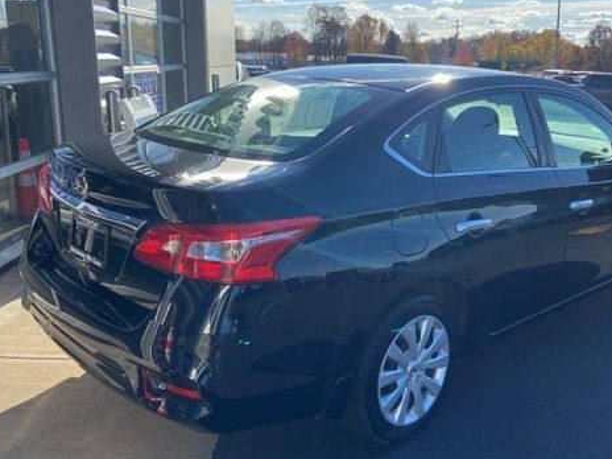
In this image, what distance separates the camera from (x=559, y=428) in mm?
3422

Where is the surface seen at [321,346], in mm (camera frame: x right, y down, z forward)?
(61, 464, 2790)

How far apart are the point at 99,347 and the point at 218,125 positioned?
127 centimetres

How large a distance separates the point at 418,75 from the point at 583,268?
1566 millimetres

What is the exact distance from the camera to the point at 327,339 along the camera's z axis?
2.80 metres

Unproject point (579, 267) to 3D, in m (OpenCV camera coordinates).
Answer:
(1.63, 0.22, 4.09)

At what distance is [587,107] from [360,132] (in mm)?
2086

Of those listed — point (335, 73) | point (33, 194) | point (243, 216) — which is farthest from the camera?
point (33, 194)

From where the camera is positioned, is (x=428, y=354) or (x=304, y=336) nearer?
(x=304, y=336)

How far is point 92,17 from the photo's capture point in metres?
6.15

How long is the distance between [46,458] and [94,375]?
0.47m

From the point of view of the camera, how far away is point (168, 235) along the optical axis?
259 cm

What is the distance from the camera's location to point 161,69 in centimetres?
995

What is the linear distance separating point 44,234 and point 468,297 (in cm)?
205

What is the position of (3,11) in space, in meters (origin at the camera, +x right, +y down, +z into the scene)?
(-2.34, -1.69, 5.55)

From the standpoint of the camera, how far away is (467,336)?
11.6 feet

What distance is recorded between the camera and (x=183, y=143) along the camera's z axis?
3346 millimetres

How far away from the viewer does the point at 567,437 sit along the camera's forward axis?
3.34 m

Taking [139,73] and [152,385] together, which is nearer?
[152,385]

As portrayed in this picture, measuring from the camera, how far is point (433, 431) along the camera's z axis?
3.39m

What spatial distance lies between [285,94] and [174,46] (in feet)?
24.5

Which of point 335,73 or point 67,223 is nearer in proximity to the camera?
point 67,223

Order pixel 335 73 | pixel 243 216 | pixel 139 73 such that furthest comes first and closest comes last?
pixel 139 73 > pixel 335 73 > pixel 243 216
